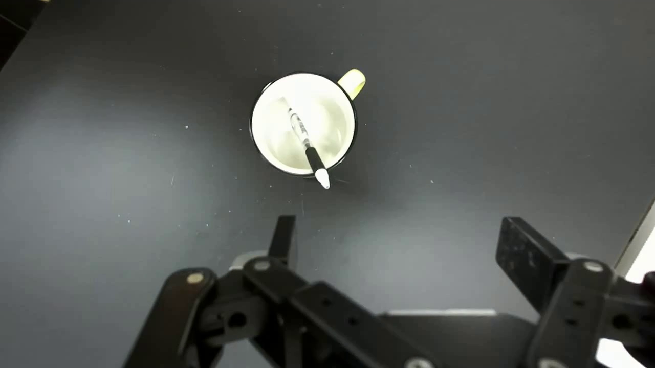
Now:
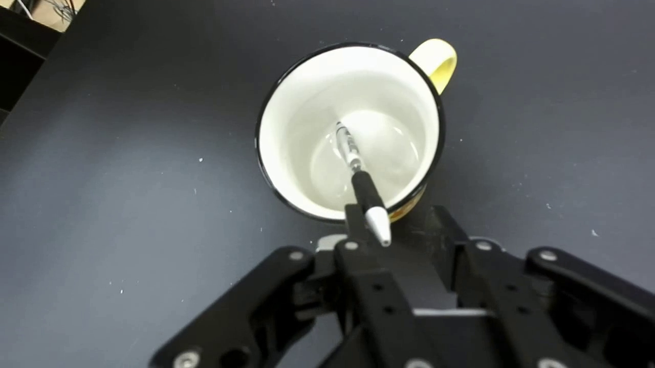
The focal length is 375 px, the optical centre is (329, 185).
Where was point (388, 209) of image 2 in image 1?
[327, 169]
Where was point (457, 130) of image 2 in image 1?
[364, 117]
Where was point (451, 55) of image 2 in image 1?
[363, 80]
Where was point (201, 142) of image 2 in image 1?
[185, 115]
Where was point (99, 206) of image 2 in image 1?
[102, 161]
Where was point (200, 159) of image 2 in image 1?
[186, 126]
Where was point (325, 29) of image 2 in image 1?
[277, 37]
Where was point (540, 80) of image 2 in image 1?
[412, 88]
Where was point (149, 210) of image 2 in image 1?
[146, 165]
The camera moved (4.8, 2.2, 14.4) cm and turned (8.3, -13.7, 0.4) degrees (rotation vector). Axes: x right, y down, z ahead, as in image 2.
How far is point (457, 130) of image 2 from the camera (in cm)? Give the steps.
In image 1: (364, 117)
Lens distortion: small
With the camera's turn undone = (364, 117) rotated by (-8.3, 13.7, -0.4) degrees = (457, 170)
Shift in y = 170 - 130 = 40 px
Pixels from centre = 170 - 185 = -15 px
Depth = (focal length * move down - pixels from centre * move ahead) / shift = (375 * 2.2 - (-15) * 14.4) / 40 = (825 - (-216)) / 40 = 1041 / 40 = 26.0 cm
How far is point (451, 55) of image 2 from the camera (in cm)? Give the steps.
In image 1: (363, 80)
Lens distortion: small
With the camera's turn undone = (363, 80) rotated by (-8.3, 13.7, -0.4) degrees = (454, 133)
Shift in y = 133 - 55 = 78 px
Pixels from centre = 133 - 185 = -52 px
Depth = (focal length * move down - pixels from centre * move ahead) / shift = (375 * 2.2 - (-52) * 14.4) / 78 = (825 - (-748.8)) / 78 = 1573.8 / 78 = 20.2 cm
